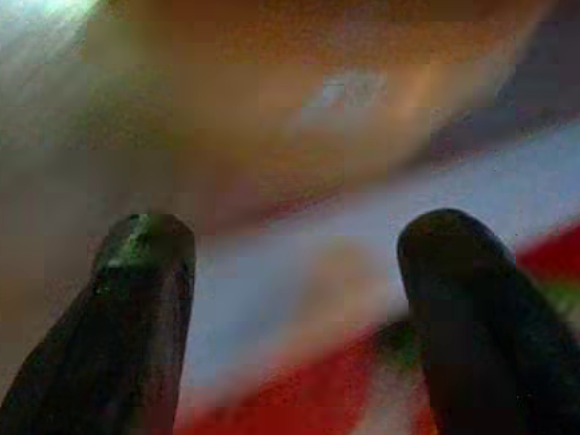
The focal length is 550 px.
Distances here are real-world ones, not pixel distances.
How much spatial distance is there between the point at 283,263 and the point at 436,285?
61 mm

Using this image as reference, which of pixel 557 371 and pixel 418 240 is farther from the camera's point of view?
pixel 418 240

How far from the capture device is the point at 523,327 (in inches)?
2.62

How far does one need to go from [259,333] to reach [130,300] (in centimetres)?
6.8

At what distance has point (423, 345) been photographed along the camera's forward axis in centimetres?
9.5

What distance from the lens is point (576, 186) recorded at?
0.195 metres

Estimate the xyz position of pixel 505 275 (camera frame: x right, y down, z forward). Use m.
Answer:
(0.030, 0.008, 0.076)

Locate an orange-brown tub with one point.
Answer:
[326,67]

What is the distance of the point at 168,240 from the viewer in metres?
0.086

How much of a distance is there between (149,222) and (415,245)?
0.047m

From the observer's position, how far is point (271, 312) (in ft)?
0.447

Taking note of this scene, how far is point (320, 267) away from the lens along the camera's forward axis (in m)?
0.146

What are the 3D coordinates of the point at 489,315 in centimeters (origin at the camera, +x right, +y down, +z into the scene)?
(2.5, 1.2, 7.0)

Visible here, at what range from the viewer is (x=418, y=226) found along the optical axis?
0.103 meters

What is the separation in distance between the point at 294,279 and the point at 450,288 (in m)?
0.065

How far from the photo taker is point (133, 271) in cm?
7.5
